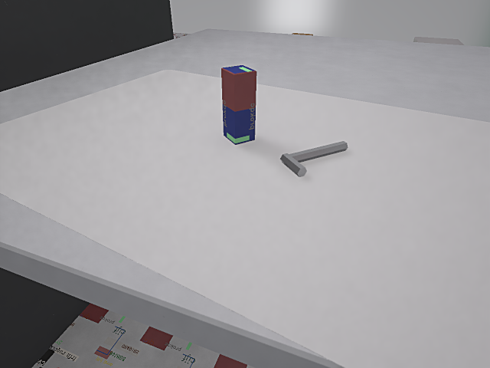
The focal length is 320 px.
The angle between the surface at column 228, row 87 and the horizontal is 90°.
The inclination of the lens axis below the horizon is 34°.
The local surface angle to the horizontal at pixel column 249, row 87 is 90°.
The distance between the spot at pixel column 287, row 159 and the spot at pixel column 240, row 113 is 7 cm.
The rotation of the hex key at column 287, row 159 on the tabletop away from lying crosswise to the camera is 26°.
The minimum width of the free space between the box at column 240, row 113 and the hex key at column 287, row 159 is 5 cm.
